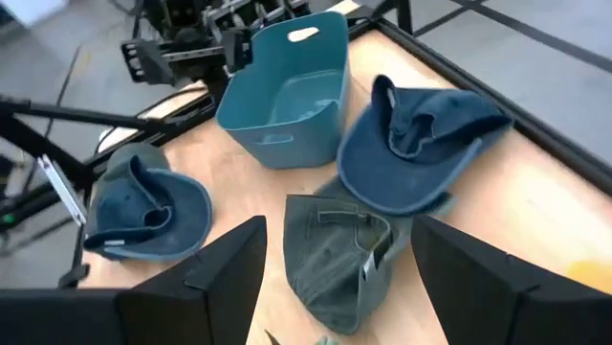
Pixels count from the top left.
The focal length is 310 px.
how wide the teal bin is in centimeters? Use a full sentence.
The width across the teal bin works out to 20.1 centimeters.
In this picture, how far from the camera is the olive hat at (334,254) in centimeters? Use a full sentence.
The olive hat at (334,254) is at a depth of 38.6 centimeters.
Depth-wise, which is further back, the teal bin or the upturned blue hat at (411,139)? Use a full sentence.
Depth comparison of the teal bin and the upturned blue hat at (411,139): the farther is the teal bin.
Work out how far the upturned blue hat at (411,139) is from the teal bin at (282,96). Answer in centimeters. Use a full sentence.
The real-world distance between the upturned blue hat at (411,139) and the teal bin is approximately 29.8 centimeters.
